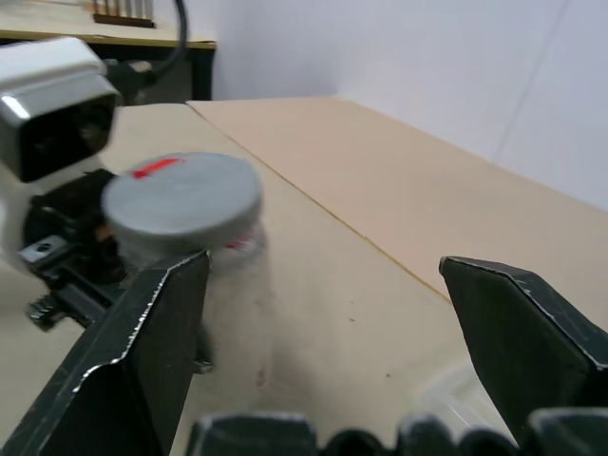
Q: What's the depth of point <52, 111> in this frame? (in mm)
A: It's 125 mm away.
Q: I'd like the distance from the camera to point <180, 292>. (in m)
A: Roughly 0.078 m from the viewpoint.
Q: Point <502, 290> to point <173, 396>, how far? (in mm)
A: I'd say 69 mm.
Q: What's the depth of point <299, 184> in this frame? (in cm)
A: The depth is 47.9 cm.
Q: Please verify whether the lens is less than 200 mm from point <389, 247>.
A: no
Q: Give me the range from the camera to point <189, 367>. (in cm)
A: Approximately 8.2 cm.
